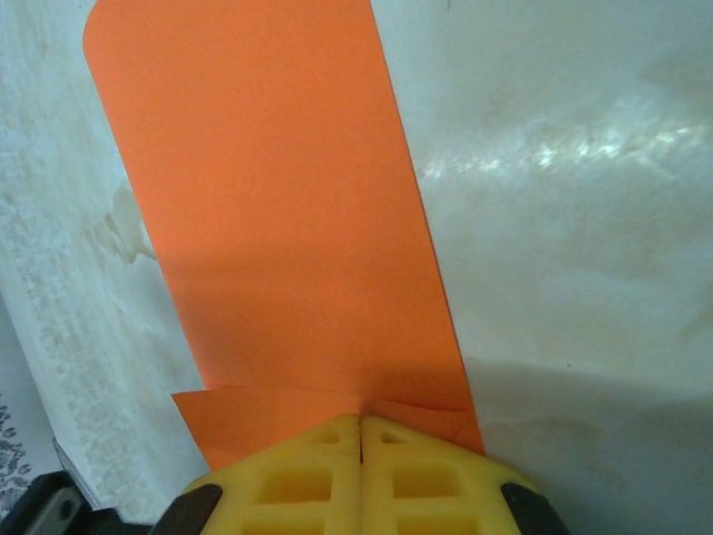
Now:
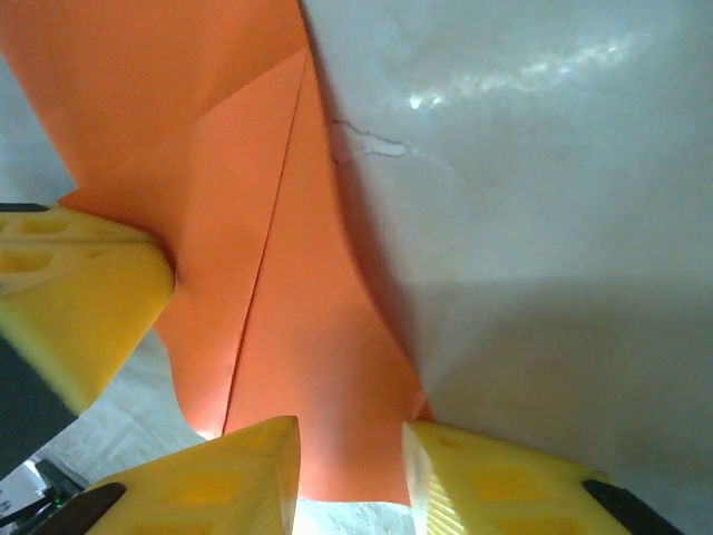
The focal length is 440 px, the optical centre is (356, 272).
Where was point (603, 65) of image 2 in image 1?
out of view
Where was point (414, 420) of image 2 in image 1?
moved
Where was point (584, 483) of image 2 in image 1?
on the gripper
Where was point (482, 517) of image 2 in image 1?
on the gripper
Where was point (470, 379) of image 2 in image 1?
out of view
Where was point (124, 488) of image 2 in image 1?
on the gripper
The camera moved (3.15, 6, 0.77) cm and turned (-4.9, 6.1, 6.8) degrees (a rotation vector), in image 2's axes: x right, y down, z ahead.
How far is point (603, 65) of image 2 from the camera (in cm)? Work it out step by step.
Same point in image 1: out of view, so can't triangulate
Estimated depth: about 4.6 cm
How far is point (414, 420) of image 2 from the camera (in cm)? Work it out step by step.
Same point in image 1: it moved, so can't triangulate
Estimated depth: about 8.8 cm
